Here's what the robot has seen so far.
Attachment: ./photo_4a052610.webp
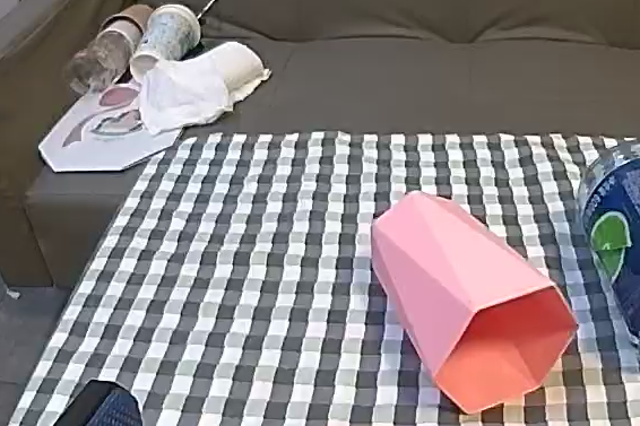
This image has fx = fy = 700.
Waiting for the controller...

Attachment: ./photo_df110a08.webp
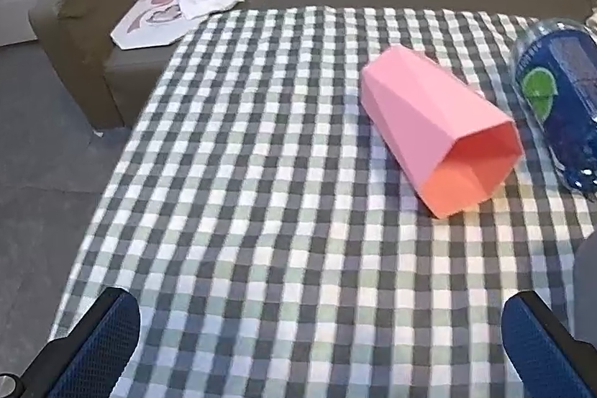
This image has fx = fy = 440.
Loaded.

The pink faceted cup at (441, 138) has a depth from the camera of 20.8 centimeters.
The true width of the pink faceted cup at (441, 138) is 5.9 centimeters.
